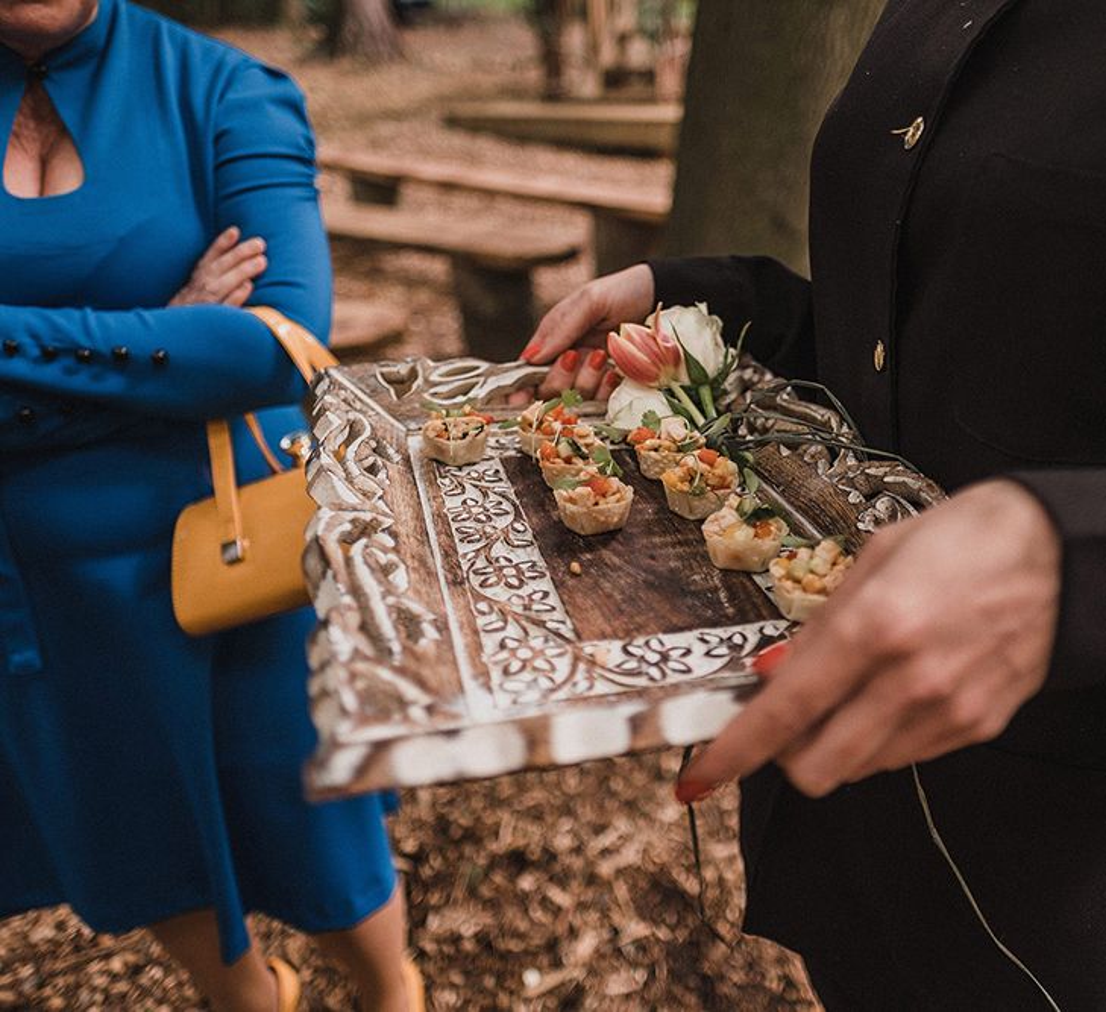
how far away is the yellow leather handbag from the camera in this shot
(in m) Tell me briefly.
1.36 meters.
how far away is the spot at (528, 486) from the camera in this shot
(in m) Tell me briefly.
1.22 meters.
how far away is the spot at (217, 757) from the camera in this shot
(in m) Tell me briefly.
1.51 meters.
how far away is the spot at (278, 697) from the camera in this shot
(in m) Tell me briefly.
1.50 meters.
